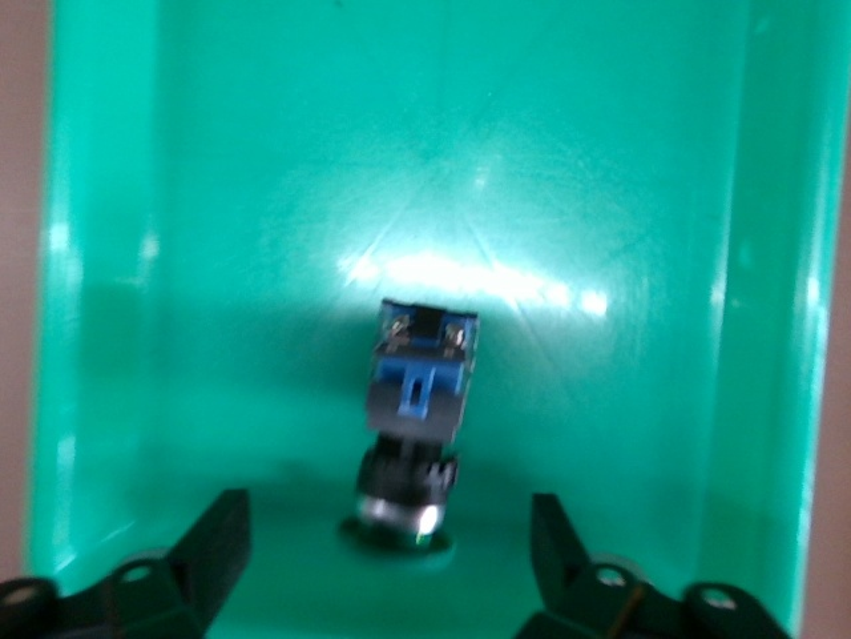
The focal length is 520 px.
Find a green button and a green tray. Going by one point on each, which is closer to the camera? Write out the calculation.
Green button: pixel (419, 426), depth ≈ 15.3 cm
Green tray: pixel (240, 201), depth ≈ 18.9 cm
Depths: 15.3 < 18.9
Answer: green button
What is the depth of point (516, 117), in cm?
18.5
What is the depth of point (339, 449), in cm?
19.0
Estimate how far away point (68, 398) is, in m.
0.173
